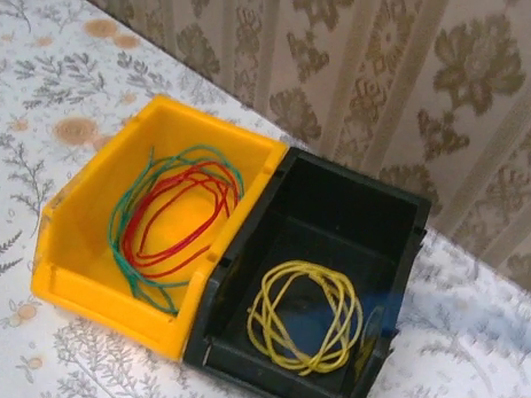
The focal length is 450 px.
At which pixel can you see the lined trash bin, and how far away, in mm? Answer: I don't see any lined trash bin in this image.
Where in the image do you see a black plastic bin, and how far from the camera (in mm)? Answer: (325, 211), 391 millimeters
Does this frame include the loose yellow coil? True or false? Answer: true
